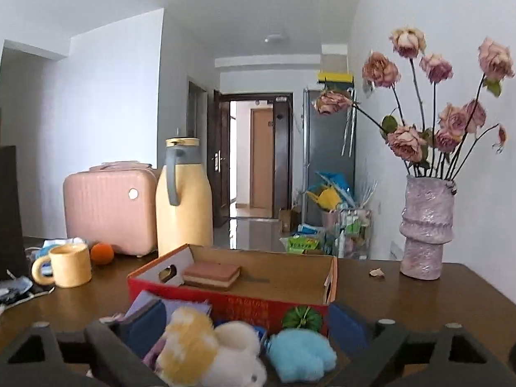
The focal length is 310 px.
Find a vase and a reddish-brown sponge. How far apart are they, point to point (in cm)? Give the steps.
Vase: pixel (427, 228), depth: about 60.7 cm
Reddish-brown sponge: pixel (211, 275), depth: about 61.3 cm
Gap in the image plane: about 48.6 cm
Depth gap = 61.3 - 60.7 = 0.6 cm
Straight-line distance = sqrt(gap in the image plane^2 + depth gap^2) = sqrt(48.6^2 + 0.6^2) = 48.6 cm
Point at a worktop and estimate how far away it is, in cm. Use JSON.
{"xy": [433, 306], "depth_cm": 50.7}
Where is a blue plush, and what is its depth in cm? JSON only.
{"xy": [301, 354], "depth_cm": 34.7}
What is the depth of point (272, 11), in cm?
268.3
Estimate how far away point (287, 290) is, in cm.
60.8
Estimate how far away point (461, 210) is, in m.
0.791
